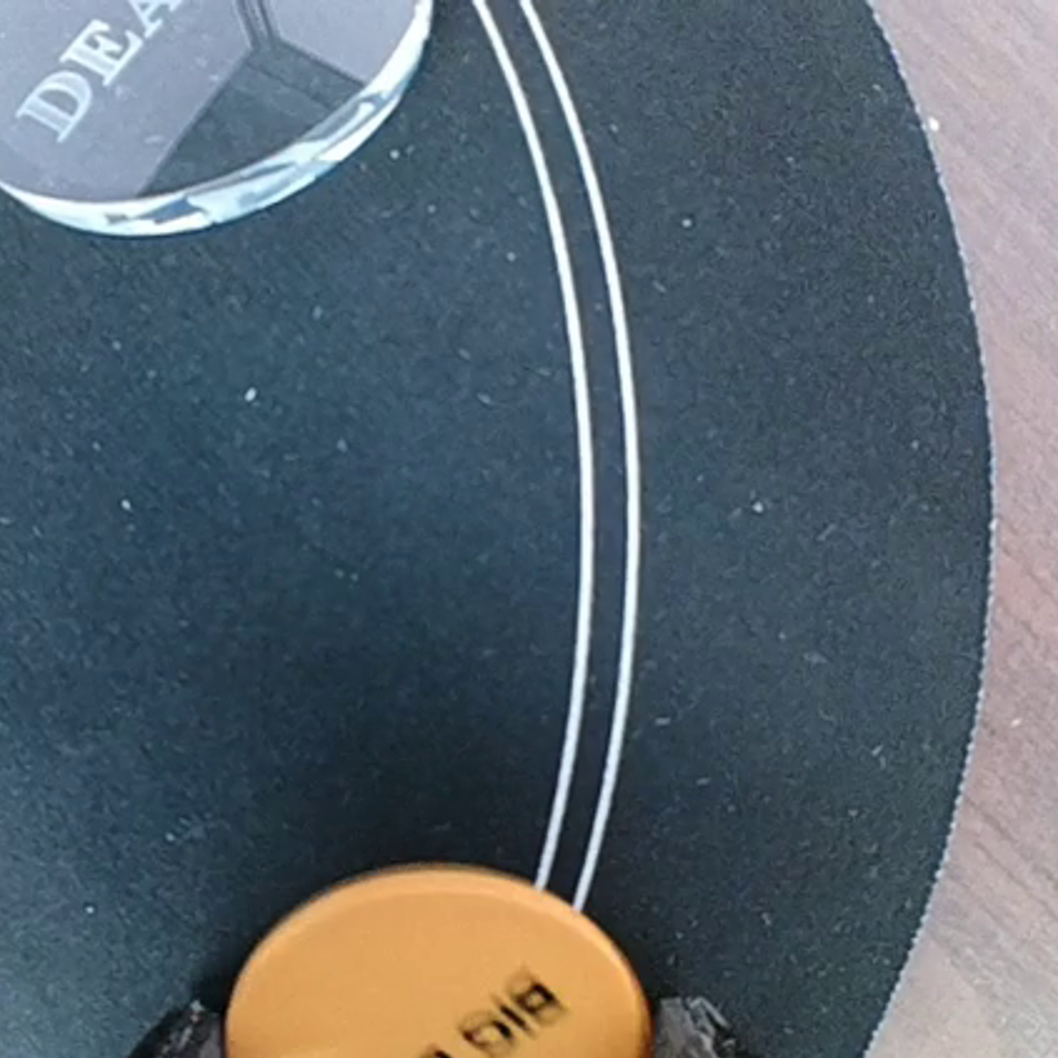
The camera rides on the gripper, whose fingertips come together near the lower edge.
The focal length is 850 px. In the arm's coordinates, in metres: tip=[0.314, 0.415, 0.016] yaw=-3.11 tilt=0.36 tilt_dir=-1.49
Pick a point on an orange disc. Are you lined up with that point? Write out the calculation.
Orange disc: at (441, 1026)
Where the gripper would land: (435, 1049)
Gap right in the picture ≈ 0.001 m
Gap up in the picture ≈ 0.008 m
Picture right, in the arm's axes = (cos(yaw), sin(yaw)) = (cos(-3.11), sin(-3.11)) = (-1.000, -0.032)
Picture up, in the arm's axes = (-sin(yaw), cos(yaw)) = (0.032, -1.000)
Move = gap right × picture right + gap up × picture up = 0.001 × (-1.000, -0.032) + 0.008 × (0.032, -1.000) = (-0.001, -0.008) m
Goal = tip + move = (0.314, 0.415) + (-0.001, -0.008) = (0.313, 0.407) m
Length of the move = √((-0.001)² + (-0.008)²) = 0.008 m
Lined up (within 0.02 m)? 0.008 < 0.02, so yes
